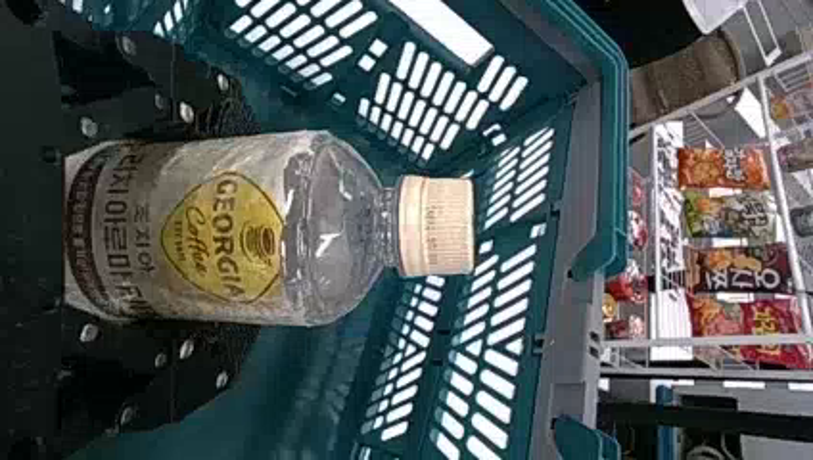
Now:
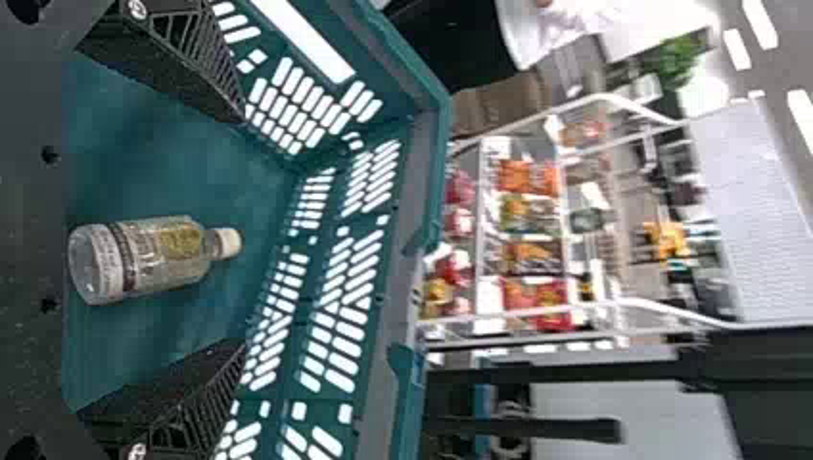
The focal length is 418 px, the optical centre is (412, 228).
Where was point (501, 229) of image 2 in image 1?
[683, 233]
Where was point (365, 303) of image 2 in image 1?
[516, 346]
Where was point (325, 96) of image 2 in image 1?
[457, 83]
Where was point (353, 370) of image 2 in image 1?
[502, 442]
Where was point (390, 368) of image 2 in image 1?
[556, 450]
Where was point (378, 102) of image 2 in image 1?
[524, 80]
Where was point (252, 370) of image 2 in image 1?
[383, 414]
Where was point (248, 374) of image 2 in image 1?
[379, 418]
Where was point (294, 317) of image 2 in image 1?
[428, 353]
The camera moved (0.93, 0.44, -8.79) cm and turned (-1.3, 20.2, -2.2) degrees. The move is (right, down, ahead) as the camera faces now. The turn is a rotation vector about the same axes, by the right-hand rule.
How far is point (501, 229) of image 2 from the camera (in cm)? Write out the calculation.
Same point in image 1: (683, 233)
Lens distortion: small
Corrected for the turn = (683, 233) rotated by (1.3, -20.2, 2.2) degrees = (506, 230)
Disparity in x = 506 - 501 = 5 px, too small to triangulate
Depth by eye ≈ 148.9 cm
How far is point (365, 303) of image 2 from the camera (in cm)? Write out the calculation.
Same point in image 1: (516, 346)
Lens distortion: small
Corrected for the turn = (516, 346) rotated by (1.3, -20.2, 2.2) degrees = (362, 334)
Disparity in y = 334 - 303 = 31 px
Pixels from centre = 334 - 228 = 106 px
Depth = (focal length · move down - pixels from centre · move ahead) / disparity = (418 · 0.44 - 106 · (-8.79)) / 31 = (183.92 - (-931.74)) / 31 = 1115.66 / 31 = 36.0 cm
